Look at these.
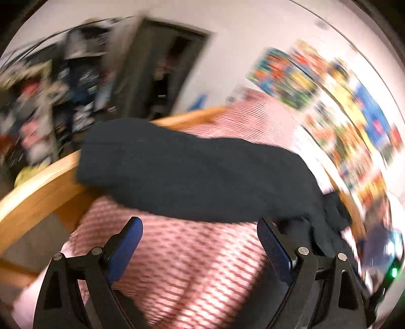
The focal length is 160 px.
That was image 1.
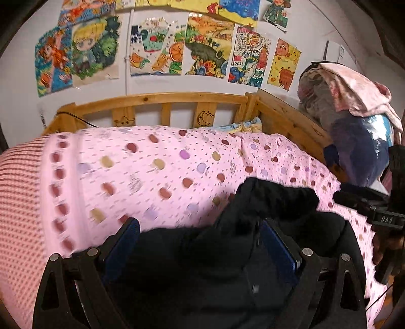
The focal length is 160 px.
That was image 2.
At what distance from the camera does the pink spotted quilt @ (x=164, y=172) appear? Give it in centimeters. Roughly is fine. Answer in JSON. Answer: {"estimate_cm": 25}
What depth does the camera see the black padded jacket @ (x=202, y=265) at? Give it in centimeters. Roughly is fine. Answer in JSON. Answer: {"estimate_cm": 17}
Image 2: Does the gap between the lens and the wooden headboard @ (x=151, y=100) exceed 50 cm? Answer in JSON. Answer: {"estimate": true}
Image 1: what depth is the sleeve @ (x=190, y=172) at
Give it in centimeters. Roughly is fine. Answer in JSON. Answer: {"estimate_cm": 17}
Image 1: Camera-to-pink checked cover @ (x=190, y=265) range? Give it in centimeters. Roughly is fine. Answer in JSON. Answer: {"estimate_cm": 12}
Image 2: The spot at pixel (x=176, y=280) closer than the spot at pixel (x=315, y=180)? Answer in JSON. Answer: {"estimate": true}
